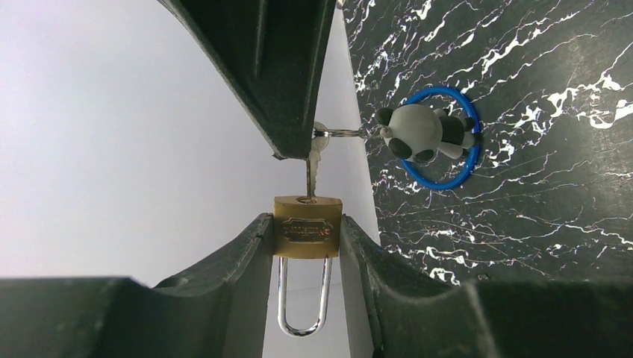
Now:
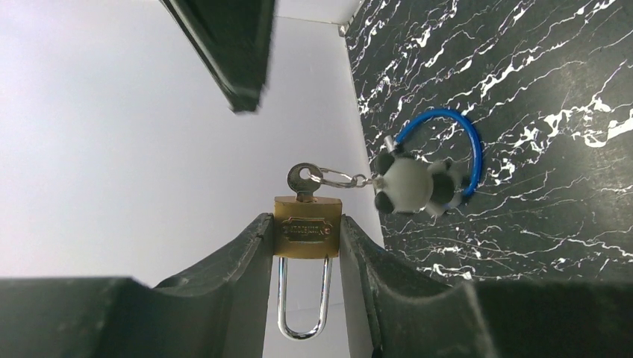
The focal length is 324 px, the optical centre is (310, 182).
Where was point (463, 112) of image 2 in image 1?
[462, 90]
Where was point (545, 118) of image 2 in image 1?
[549, 97]
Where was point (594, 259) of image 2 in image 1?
[591, 246]
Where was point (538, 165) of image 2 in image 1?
[539, 148]
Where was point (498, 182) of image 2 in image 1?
[496, 164]
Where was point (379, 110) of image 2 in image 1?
[376, 88]
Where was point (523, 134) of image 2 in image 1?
[525, 114]
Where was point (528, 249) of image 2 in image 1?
[523, 234]
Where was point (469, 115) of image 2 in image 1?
[469, 93]
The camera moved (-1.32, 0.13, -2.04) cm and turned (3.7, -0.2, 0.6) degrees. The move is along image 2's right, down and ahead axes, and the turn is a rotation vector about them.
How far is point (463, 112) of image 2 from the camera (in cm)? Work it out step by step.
Same point in image 1: (462, 90)
Lens distortion: small
Without the rotation = (462, 90) rotated by (-3.7, 0.2, -0.6) degrees = (460, 111)
Parallax in x = 460 - 463 = -3 px, too small to triangulate
Depth by eye: about 53.3 cm
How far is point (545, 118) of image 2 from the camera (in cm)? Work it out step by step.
Same point in image 1: (549, 97)
Lens distortion: small
Without the rotation = (549, 97) rotated by (-3.7, 0.2, -0.6) degrees = (546, 116)
Parallax in y = 116 - 118 = -2 px, too small to triangulate
Depth by eye: about 40.7 cm
